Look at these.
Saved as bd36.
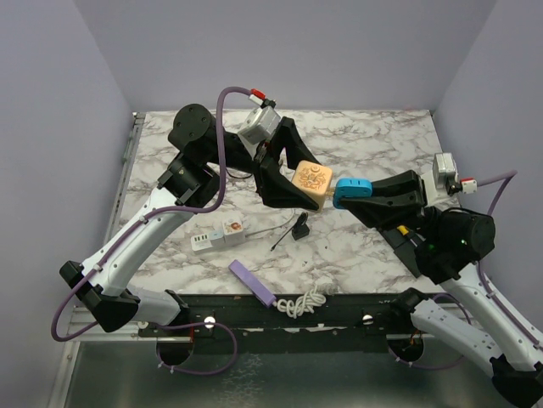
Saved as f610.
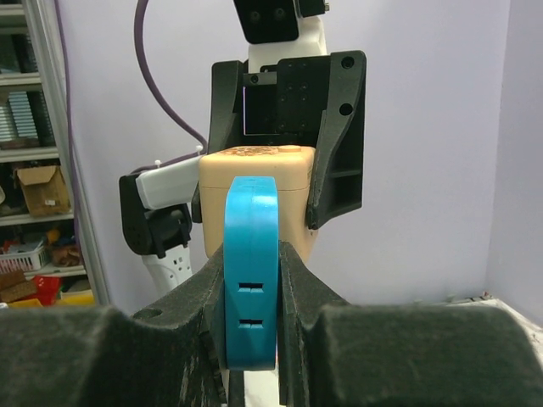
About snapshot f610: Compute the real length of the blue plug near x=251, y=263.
63 millimeters.
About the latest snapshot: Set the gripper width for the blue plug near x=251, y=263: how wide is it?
16 millimeters.
